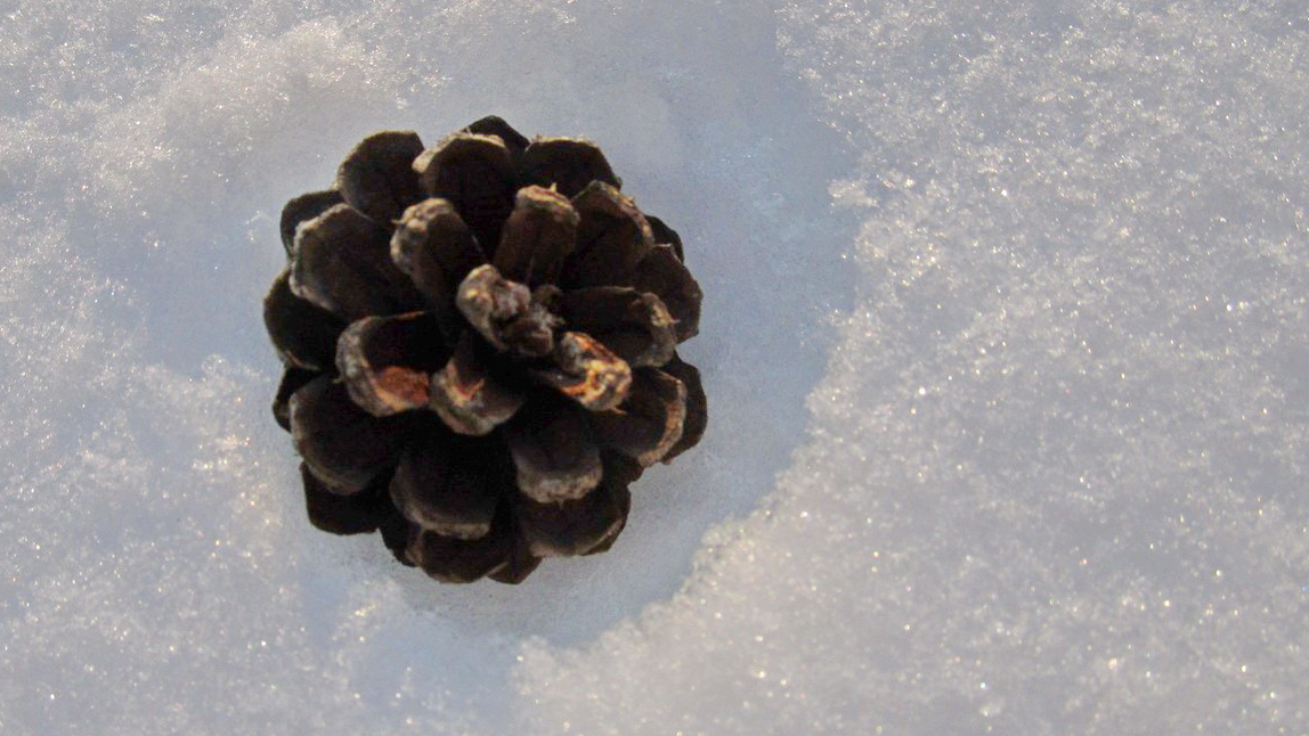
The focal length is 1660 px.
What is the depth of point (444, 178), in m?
0.160
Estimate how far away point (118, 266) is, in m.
0.179
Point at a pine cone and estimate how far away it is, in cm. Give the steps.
Position in the image: (481, 348)
Endpoints: (446, 139), (519, 579)
Size in the image = sqrt((519 - 446)^2 + (579 - 139)^2) = 446 px
Physical size ≈ 4.3 cm
Depth = focal length * physical size / size in the image = 1660 * 4.3 / 446 = 16.0 cm
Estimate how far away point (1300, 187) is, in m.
0.177
